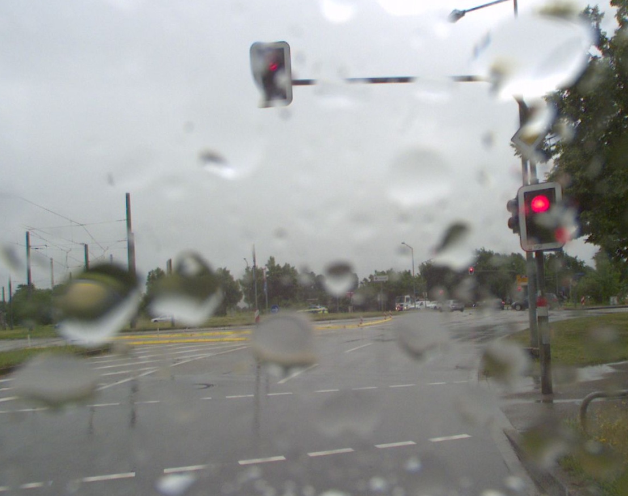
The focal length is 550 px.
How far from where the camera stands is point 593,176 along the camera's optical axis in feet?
50.8

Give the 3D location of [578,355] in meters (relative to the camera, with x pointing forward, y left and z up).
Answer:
(12.34, -6.16, -2.48)

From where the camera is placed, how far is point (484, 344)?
16837 mm

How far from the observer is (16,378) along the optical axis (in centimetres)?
1176

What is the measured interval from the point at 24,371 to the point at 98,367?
165 cm

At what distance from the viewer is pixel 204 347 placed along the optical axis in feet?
61.8

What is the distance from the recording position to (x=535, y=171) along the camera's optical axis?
342 inches

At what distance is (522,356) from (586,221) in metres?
7.73

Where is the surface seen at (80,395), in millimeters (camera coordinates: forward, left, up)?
(9130, 3887, -2469)

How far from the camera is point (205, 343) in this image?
21271 millimetres

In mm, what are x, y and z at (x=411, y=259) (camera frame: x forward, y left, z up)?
(45402, -8140, -1149)

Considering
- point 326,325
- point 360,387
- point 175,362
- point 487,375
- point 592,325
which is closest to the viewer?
point 360,387

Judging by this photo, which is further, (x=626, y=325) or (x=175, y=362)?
(x=626, y=325)

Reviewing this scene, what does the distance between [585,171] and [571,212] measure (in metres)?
1.49

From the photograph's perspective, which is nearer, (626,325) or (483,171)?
(483,171)

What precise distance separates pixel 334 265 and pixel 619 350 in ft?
109

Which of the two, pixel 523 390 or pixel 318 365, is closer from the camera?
pixel 523 390

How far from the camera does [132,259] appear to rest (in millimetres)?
35633

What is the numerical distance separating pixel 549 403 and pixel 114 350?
47.9 feet

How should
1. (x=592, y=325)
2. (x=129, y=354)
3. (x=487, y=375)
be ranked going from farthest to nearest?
1. (x=592, y=325)
2. (x=129, y=354)
3. (x=487, y=375)

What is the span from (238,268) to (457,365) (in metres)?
10.6

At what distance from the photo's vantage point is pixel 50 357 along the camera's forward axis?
48.2ft

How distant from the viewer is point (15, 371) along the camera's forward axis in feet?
42.6
